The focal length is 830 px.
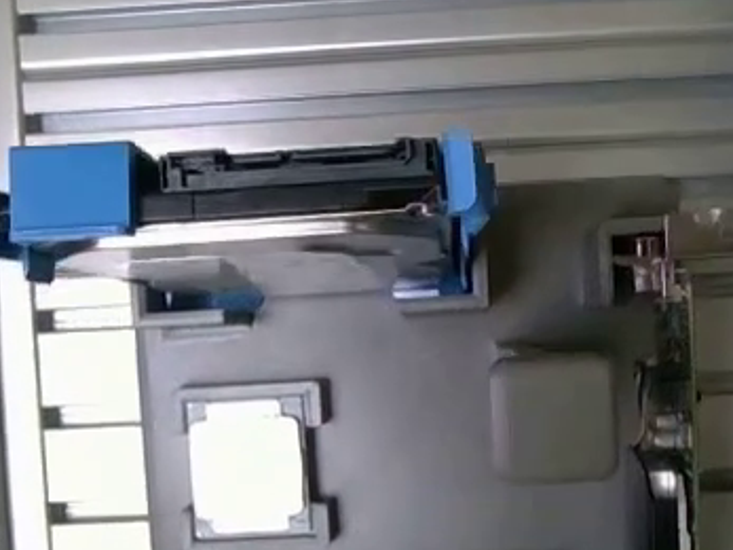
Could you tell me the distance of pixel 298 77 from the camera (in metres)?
0.348

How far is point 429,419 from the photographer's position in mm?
323

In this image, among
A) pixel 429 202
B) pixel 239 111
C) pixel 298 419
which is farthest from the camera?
pixel 239 111

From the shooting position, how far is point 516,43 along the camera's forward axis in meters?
0.339

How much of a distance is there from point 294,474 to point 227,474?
26mm

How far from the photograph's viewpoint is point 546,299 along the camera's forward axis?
12.68 inches

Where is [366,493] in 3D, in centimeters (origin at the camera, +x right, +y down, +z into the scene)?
(0.0, 8.7, 32.4)

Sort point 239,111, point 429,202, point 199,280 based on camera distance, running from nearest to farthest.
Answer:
point 429,202 < point 199,280 < point 239,111

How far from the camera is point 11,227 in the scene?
0.600ft

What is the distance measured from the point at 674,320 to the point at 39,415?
0.254 metres

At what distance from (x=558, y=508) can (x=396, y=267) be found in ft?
0.427

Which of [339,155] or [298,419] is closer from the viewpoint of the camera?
[339,155]

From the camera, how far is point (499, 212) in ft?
1.076

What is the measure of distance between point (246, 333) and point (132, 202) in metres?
0.156

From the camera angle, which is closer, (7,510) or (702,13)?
(702,13)

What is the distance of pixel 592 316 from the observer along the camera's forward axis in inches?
12.57

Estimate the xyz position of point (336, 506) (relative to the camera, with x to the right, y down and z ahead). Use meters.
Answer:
(-0.012, 0.092, 0.325)

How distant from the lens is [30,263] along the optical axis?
209mm

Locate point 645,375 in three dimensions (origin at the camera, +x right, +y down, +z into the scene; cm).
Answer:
(9.4, 3.3, 27.1)

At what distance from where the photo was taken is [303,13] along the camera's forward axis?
349 mm

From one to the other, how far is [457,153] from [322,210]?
0.033m

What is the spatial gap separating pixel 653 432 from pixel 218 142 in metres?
0.205

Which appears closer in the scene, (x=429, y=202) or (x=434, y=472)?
(x=429, y=202)
